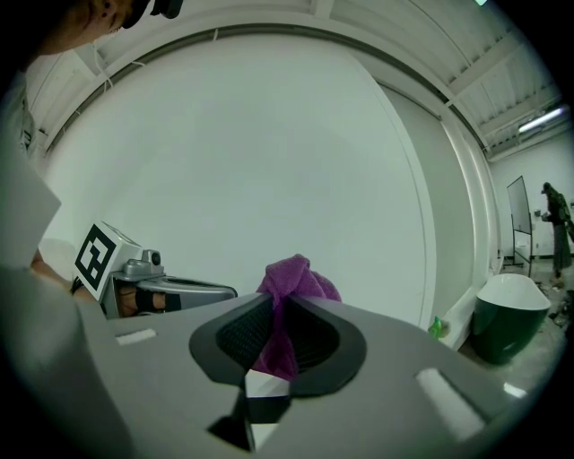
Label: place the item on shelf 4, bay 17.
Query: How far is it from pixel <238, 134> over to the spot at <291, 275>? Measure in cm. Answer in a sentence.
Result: As the crow flies, pixel <238, 134> to the spot at <291, 275> is 41.5 centimeters.
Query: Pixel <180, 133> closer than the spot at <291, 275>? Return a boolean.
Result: false
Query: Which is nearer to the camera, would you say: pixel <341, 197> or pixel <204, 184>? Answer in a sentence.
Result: Between pixel <341, 197> and pixel <204, 184>, the one more in the foreground is pixel <204, 184>.
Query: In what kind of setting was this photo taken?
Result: An indoor room with white walls
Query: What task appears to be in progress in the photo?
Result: A gripper appears to be picking up or handling a purple cloth.
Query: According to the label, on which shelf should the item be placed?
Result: Shelf 4
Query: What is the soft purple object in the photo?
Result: It is a piece of fabric, such as a towel.
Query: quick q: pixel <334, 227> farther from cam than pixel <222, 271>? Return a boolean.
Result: true
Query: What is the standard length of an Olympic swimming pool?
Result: 50 metres
